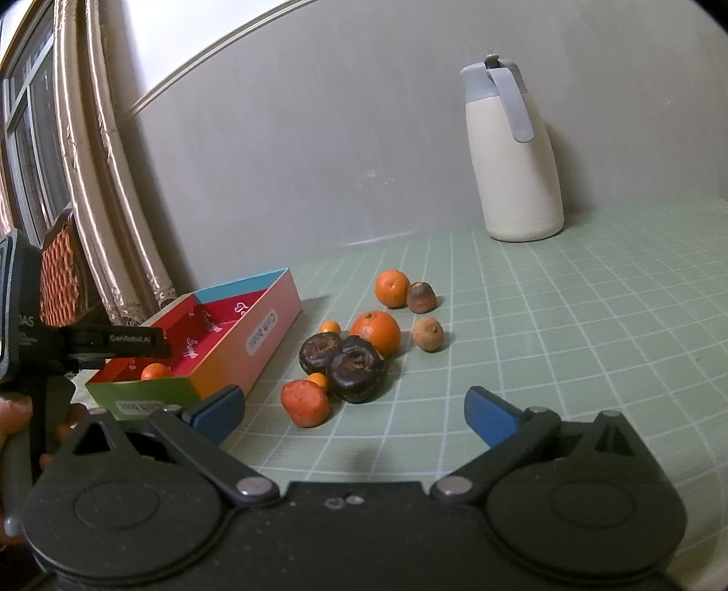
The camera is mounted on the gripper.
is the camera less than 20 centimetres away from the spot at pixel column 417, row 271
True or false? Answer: False
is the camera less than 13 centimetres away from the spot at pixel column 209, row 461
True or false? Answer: True
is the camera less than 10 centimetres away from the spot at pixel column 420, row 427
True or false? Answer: False
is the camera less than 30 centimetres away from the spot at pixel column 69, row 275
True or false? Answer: False
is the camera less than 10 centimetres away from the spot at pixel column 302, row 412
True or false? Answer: False
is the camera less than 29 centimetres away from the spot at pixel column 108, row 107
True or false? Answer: False
